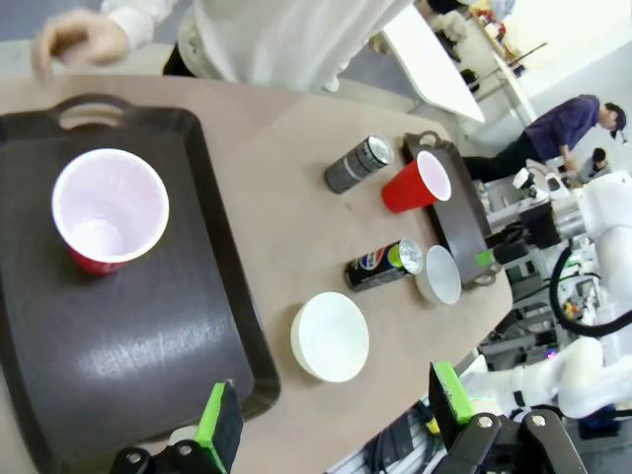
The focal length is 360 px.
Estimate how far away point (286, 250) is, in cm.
49.2
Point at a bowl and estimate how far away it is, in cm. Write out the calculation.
Pixel: (330, 331)
Edges: (329, 292), (329, 381)
Size in pixels = 381 - 292 = 89 px
Actual size: about 11.1 cm
Depth = focal length * actual size / size in pixels = 360 * 11.1 / 89 = 44.9 cm
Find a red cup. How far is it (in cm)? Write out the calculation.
Pixel: (422, 185)
Edges: (401, 171), (431, 204)
Size in pixels = sqrt((431 - 401)^2 + (204 - 171)^2) = 45 px
Actual size: about 7.9 cm
Depth = focal length * actual size / size in pixels = 360 * 7.9 / 45 = 63.2 cm
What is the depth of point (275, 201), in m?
0.507
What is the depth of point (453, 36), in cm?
327.0
